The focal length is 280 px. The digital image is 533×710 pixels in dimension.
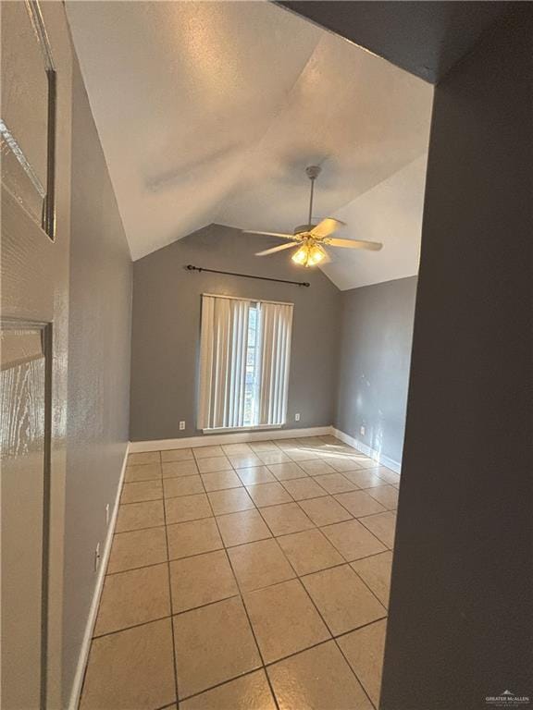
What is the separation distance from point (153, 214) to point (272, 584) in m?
2.69

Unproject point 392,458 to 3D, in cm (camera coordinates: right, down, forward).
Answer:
(155, 127, 347)

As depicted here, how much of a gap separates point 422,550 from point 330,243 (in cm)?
219

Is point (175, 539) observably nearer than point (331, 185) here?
Yes

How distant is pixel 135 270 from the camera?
10.8 ft

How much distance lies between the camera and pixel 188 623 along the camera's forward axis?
4.70 ft

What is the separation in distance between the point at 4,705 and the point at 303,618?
5.12ft

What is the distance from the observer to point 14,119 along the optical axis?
14.1 inches

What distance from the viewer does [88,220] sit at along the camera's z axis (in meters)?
1.11

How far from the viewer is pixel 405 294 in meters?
3.42

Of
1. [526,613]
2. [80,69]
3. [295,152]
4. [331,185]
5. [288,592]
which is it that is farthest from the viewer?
[331,185]

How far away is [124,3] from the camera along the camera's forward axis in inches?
30.0

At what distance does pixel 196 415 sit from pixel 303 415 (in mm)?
1640

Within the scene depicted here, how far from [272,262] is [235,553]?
131 inches

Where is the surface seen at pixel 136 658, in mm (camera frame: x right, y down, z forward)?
(-582, 1361, 1264)

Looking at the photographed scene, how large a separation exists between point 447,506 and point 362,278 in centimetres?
373

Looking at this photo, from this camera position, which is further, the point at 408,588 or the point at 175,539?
the point at 175,539

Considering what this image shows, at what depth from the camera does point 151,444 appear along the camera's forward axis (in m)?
3.49

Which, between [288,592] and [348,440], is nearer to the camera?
[288,592]

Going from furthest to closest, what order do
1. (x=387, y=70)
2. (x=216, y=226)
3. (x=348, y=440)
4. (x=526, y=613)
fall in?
(x=348, y=440) → (x=216, y=226) → (x=387, y=70) → (x=526, y=613)

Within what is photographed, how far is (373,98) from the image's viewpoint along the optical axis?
1.54 meters

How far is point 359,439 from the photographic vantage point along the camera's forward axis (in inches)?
159

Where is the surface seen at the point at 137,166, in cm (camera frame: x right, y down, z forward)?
(-68, -100, 150)
